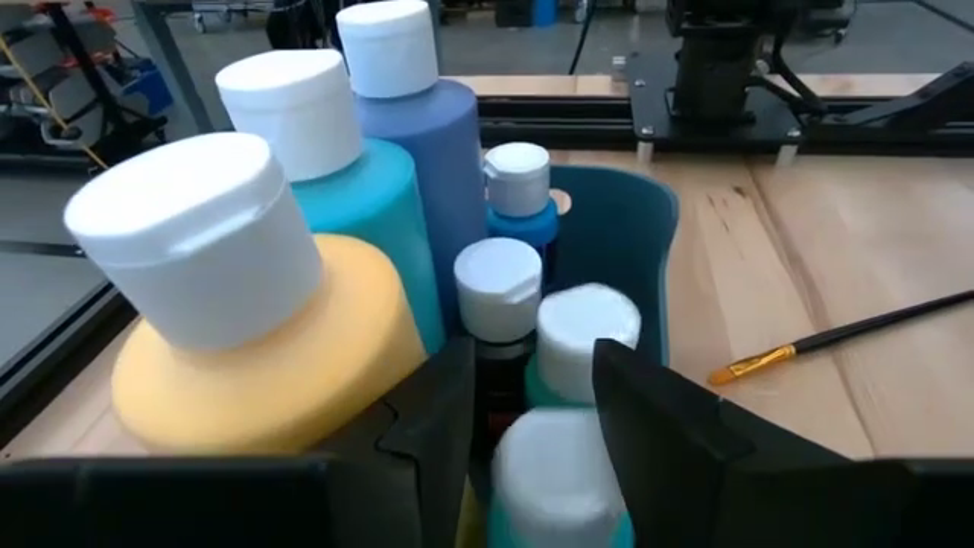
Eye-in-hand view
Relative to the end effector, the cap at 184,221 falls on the left.
